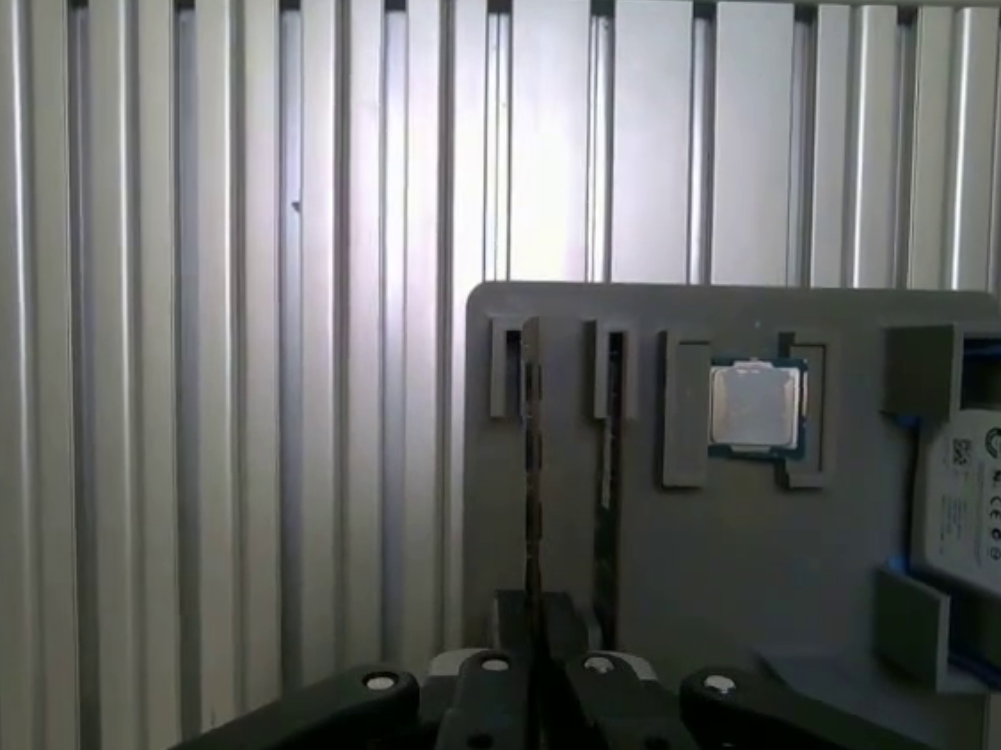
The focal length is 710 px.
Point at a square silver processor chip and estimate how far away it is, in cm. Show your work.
Location: (754, 395)
Opposite edges: (757, 359), (757, 452)
Span in the image = 452 - 359 = 93 px
Actual span ≈ 3.4 cm
Distance = focal length * actual span / span in the image = 710 * 3.4 / 93 = 26.0 cm
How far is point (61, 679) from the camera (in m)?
0.275
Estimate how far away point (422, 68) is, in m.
0.266
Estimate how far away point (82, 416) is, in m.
0.272
